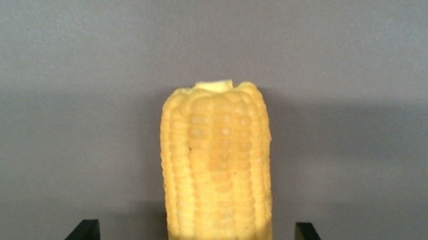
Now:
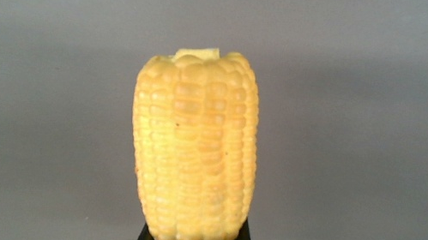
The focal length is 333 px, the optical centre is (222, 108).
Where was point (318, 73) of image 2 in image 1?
[380, 60]
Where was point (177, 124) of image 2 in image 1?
moved
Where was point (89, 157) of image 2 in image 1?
[12, 222]
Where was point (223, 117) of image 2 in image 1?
moved
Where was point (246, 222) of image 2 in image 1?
on the gripper
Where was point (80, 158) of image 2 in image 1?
out of view
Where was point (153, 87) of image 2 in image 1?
moved
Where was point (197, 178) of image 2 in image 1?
moved
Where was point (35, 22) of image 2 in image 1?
out of view
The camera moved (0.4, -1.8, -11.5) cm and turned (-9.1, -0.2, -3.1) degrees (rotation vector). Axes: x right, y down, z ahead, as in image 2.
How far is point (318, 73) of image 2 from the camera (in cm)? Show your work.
Same point in image 1: (380, 60)
Lens distortion: small
Without the rotation = (380, 60) rotated by (9.1, 0.2, 3.1) degrees = (391, 13)
Parallax in x = 391 - 318 = 73 px
Pixels from centre = 391 - 222 = 169 px
Depth = (focal length · move right - pixels from centre · move ahead) / parallax = (333 · 0.4 - 169 · (-11.5)) / 73 = (133.2 - (-1943.5)) / 73 = 2076.7 / 73 = 28.4 cm
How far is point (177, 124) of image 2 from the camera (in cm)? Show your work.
Same point in image 1: it moved, so can't triangulate
Estimated depth ≈ 11.1 cm
